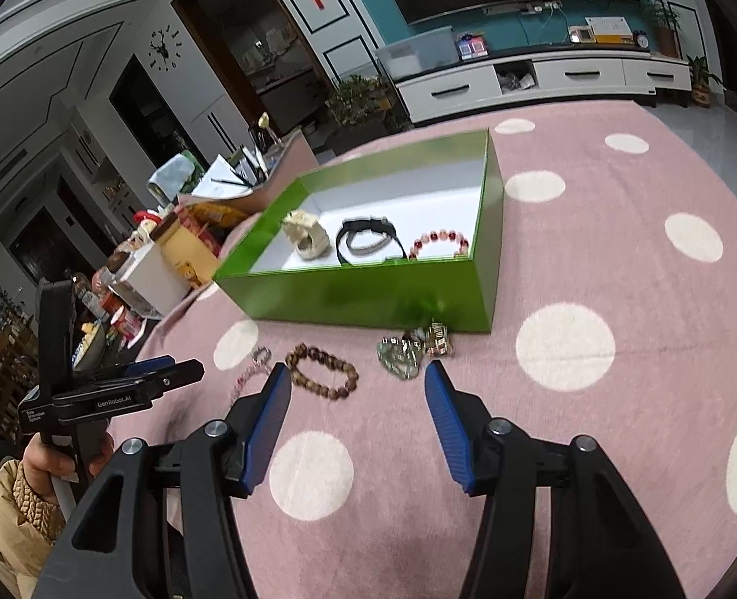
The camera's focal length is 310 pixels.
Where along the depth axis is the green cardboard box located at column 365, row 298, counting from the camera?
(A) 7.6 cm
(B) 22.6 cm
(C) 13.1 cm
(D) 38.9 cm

(B) 22.6 cm

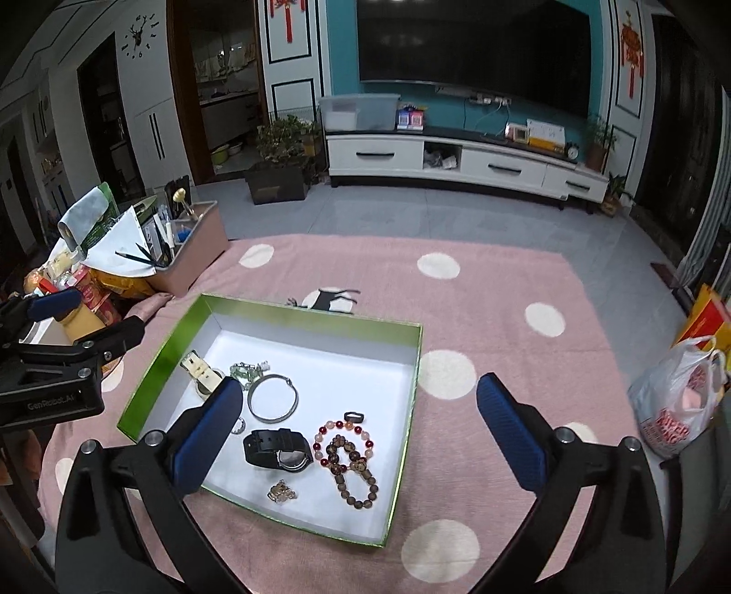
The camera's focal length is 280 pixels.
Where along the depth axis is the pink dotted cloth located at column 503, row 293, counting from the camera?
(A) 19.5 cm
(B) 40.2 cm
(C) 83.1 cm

(B) 40.2 cm

